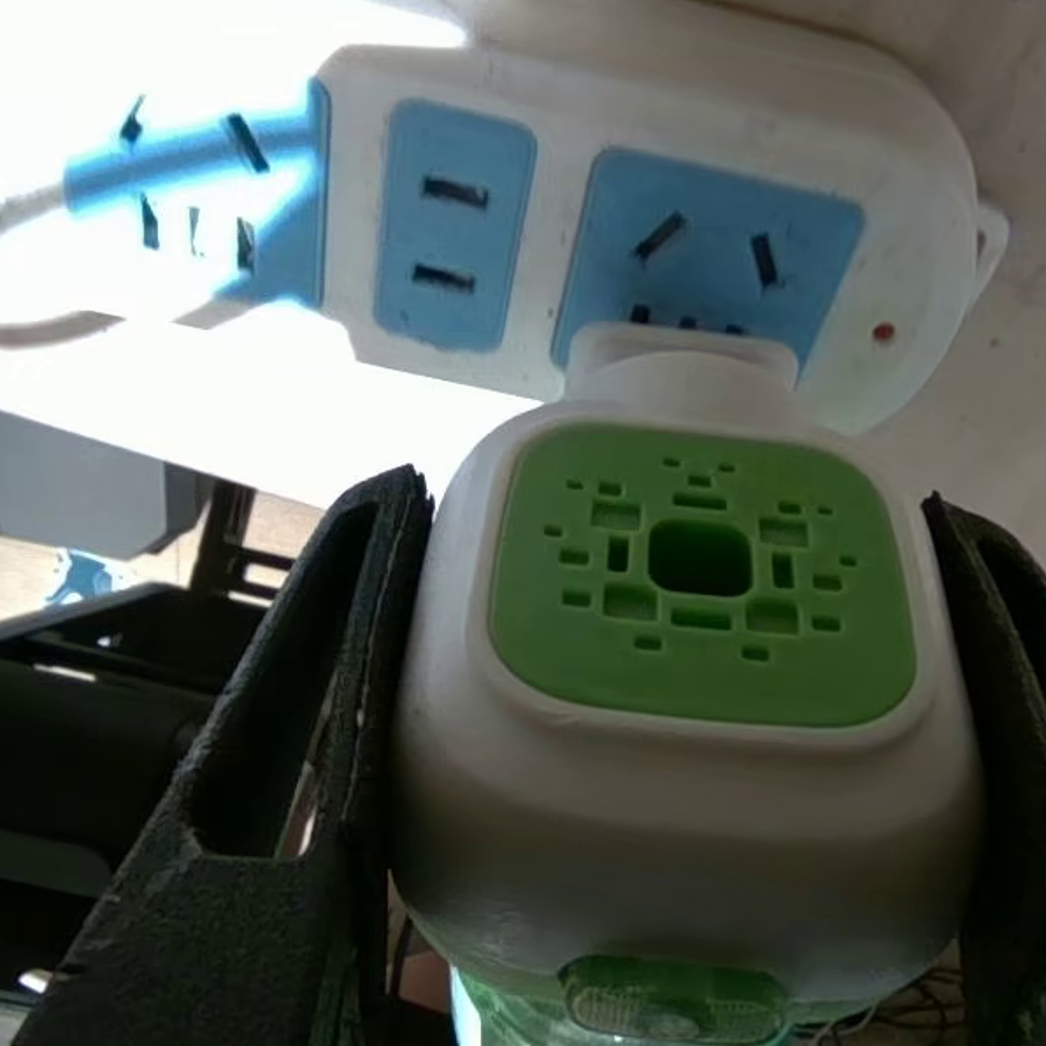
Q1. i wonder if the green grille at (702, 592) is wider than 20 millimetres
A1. Yes.

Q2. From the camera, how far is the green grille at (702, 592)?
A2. 96 millimetres.

